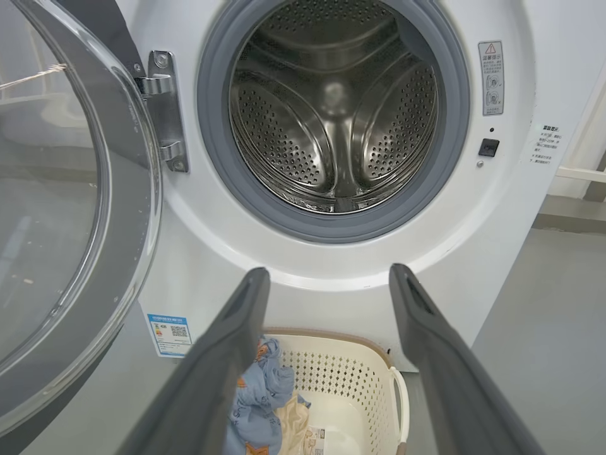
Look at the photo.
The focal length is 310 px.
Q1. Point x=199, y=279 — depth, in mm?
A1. 477 millimeters

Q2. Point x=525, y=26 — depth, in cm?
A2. 28.2 centimeters

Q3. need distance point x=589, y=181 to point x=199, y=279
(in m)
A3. 1.608 meters

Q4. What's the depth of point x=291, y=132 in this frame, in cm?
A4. 41.5 centimeters

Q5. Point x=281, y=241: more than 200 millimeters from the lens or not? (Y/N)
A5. Y

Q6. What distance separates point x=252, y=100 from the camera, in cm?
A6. 37.9 centimeters

